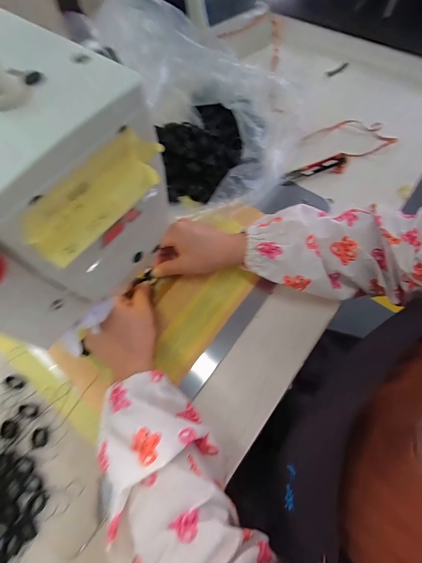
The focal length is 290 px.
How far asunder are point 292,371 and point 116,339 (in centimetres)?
20.1

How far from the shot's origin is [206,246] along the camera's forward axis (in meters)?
0.340

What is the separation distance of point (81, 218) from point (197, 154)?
31.7cm

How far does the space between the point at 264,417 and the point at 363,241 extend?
226 millimetres

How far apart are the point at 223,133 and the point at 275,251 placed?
0.234 metres

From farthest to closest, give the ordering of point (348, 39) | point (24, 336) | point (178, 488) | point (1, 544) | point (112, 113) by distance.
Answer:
point (348, 39) → point (1, 544) → point (178, 488) → point (24, 336) → point (112, 113)

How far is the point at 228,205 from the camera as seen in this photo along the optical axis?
0.412 m

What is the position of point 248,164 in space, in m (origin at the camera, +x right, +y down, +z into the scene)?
(0.055, -0.169, 0.421)

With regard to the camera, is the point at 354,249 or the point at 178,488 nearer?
the point at 178,488

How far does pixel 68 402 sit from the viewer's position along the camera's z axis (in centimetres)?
32.8

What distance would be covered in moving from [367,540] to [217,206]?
0.363 metres

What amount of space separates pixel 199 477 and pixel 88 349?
0.591 ft

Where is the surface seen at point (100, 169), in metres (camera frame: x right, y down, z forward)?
(-0.061, -0.062, 0.160)

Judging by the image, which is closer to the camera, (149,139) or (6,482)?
(149,139)

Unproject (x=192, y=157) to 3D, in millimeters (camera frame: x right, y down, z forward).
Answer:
(-28, -187, 437)

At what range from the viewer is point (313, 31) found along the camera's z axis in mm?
581

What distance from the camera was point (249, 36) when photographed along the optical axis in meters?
0.558

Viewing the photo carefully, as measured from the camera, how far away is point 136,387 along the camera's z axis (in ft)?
0.902

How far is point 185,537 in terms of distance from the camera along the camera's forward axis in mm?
222

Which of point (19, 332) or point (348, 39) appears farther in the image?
point (348, 39)

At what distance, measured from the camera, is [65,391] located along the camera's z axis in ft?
1.088

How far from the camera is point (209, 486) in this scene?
0.823 feet

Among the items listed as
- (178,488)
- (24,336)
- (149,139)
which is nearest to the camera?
(149,139)
